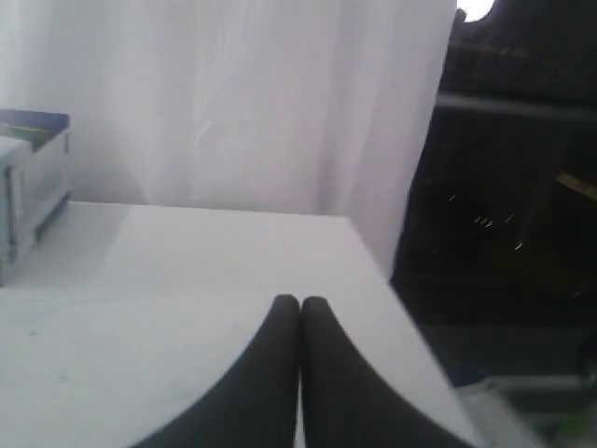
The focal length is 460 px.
Query: distance from camera to the surface at <62, 43> in cm? Leave out the unit.
Result: 60.2
Query: distance from camera to the box at <36, 191> in cm? Leave out the unit.
Result: 51.6
Query: distance from camera to the surface at <173, 120> in cm? Leave out the unit.
Result: 67.1
Query: distance from camera to the surface at <258, 84> in cm? Leave out the unit.
Result: 67.6
Query: distance from camera to the surface at <104, 69> in cm? Leave out the unit.
Result: 62.5
Query: distance from camera to the surface at <370, 18> in cm? Leave out the unit.
Result: 67.1
Query: If you measured from the camera, how much farther would the surface at <519, 81> be than the surface at <187, 148> in cm? Leave out the unit.
Result: 88.7
